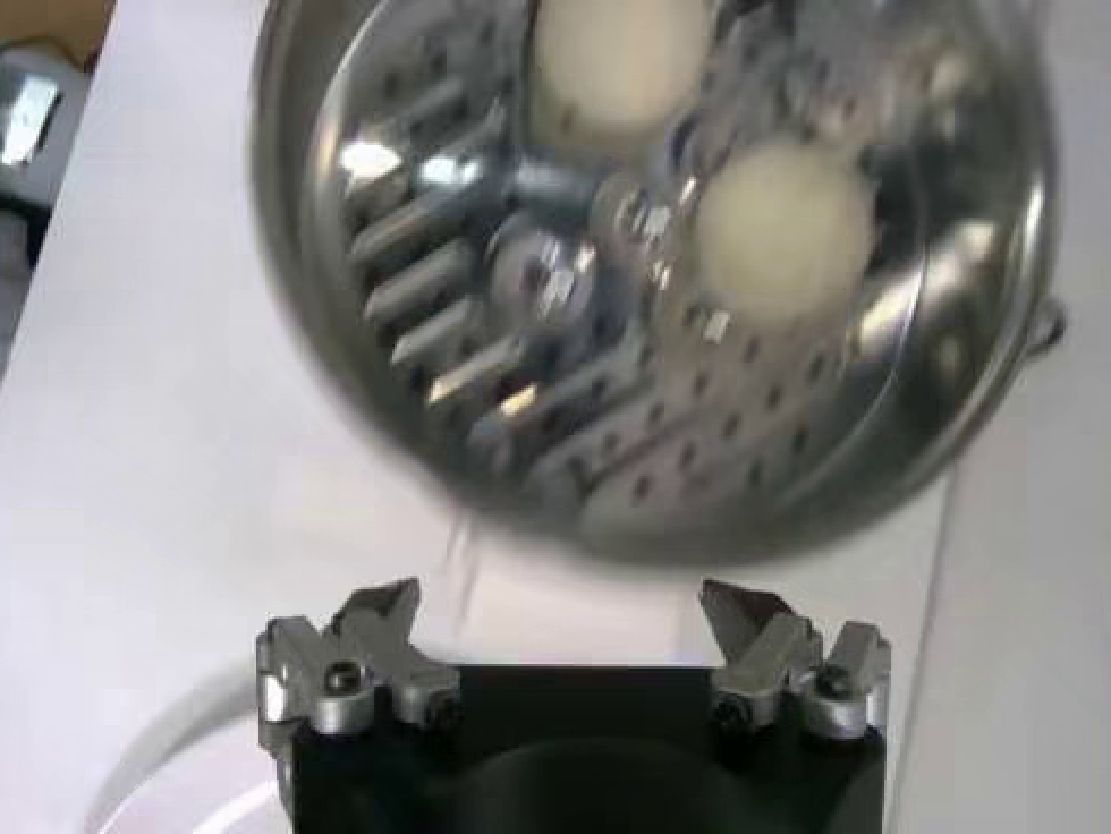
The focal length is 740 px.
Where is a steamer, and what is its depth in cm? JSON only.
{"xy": [477, 343], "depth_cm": 32.1}
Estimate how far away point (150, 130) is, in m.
0.456
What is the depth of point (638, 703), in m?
0.152
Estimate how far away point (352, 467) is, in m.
0.454
